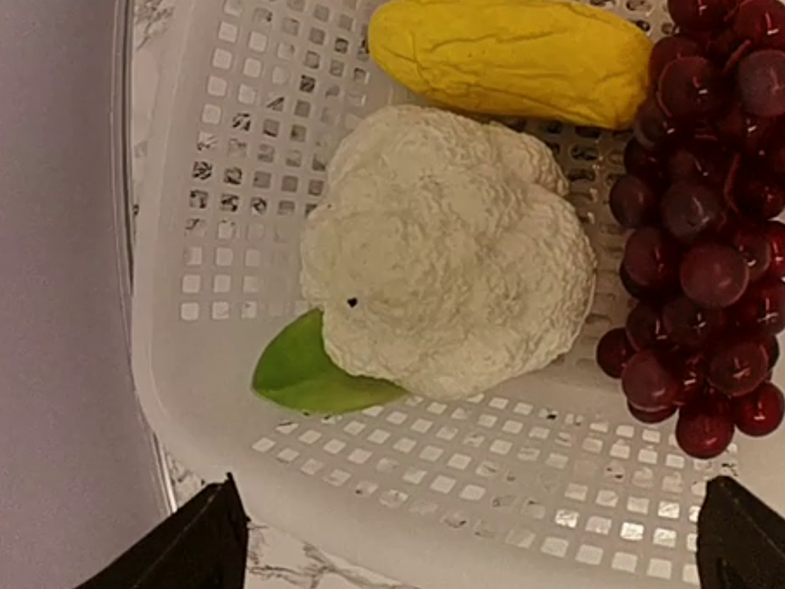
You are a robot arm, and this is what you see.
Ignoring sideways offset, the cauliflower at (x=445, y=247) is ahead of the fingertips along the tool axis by 3.8 inches.
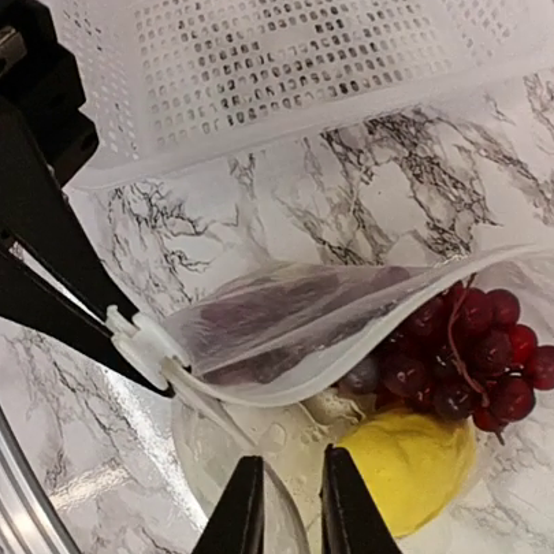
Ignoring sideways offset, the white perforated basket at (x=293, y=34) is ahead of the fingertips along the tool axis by 14.1 inches.
